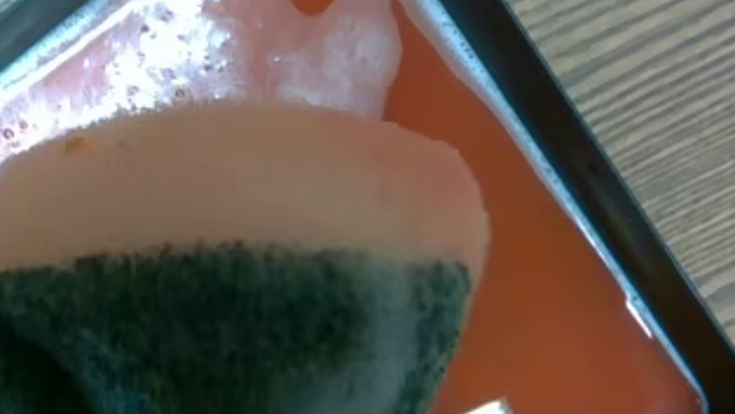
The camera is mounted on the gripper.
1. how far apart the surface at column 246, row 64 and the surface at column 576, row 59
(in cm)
11 cm or so.
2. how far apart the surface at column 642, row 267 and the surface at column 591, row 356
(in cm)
4 cm or so.
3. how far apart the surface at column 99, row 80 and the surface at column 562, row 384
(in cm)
20 cm or so.
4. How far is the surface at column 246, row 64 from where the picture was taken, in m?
0.24 m from the camera.
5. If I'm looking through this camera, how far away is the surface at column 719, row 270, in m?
Around 0.29 m.
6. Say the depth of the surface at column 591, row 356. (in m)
Depth: 0.29 m.
